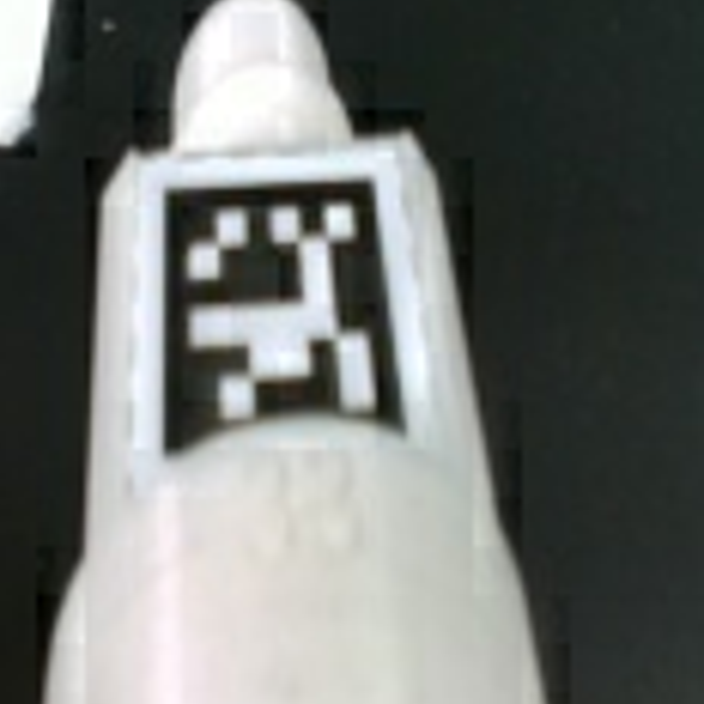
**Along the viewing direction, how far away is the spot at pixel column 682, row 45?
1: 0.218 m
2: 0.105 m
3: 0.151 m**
3

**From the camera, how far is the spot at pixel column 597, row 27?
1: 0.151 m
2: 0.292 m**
1

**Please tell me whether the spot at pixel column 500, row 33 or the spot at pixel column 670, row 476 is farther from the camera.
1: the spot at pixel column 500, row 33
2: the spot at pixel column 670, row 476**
1

